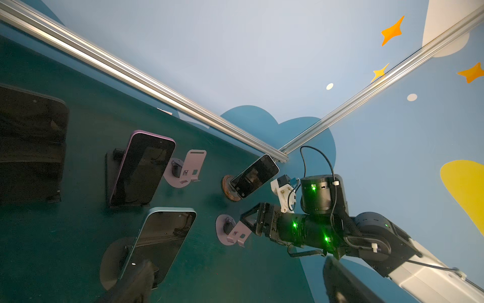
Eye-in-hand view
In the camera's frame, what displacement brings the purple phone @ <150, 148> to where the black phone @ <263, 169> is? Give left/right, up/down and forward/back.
0.215 m right, then 0.035 m down, then 0.225 m forward
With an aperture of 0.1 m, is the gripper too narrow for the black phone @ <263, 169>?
no
